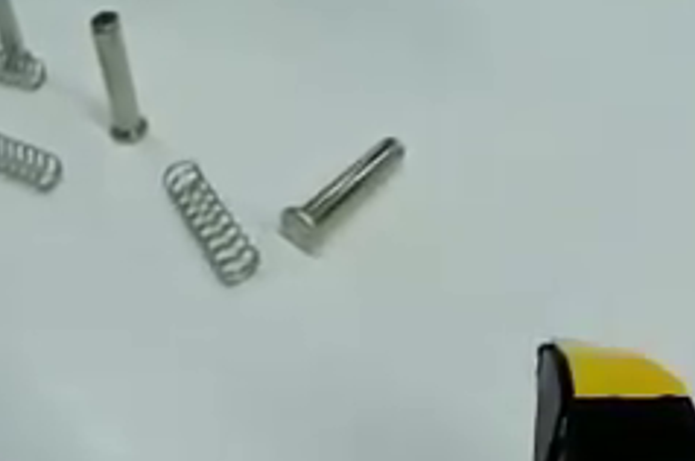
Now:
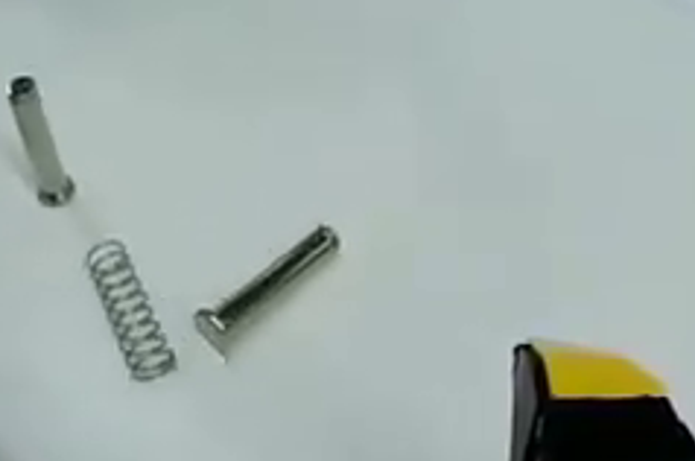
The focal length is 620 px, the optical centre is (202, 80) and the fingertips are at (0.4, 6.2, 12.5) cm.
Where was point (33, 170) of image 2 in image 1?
[108, 107]
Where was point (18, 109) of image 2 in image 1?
[100, 40]
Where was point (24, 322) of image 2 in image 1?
[106, 241]
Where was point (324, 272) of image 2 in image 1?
[394, 177]
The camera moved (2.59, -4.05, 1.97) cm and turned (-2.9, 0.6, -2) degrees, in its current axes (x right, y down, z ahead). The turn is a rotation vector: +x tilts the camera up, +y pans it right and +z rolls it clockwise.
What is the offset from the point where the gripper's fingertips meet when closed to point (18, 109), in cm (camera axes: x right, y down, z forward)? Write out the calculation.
Match in image 1: (100, 40)
Lens distortion: small
Without the rotation = (100, 40) rotated by (2.9, -0.6, 2) degrees = (95, 5)
Shift in y = 5 - 109 = -104 px
Pixels from centre = 5 - 80 = -75 px
Depth = (focal length * move down - pixels from centre * move ahead) / shift = (620 * (-4.05) - (-75) * 1.97) / (-104) = (-2511 - (-147.75)) / (-104) = -2363.25 / (-104) = 22.7 cm
Right of the camera: about -6.9 cm
Down from the camera: about 1.1 cm
Offset = (right, down, depth) - fingertips = (-6.9, 1.1, 22.7) - (0.4, 6.2, 12.5) = (-7.3, -5.1, 10.2) cm
Between the fingers? no
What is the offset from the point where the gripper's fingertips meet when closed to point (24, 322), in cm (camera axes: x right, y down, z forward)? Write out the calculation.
Match in image 1: (106, 241)
Lens distortion: too large to triangulate
Depth: about 20.7 cm
Right of the camera: about -6.5 cm
Down from the camera: about 8.8 cm
Offset = (right, down, depth) - fingertips = (-6.5, 8.8, 20.7) - (0.4, 6.2, 12.5) = (-6.9, 2.6, 8.2) cm
Between the fingers? no
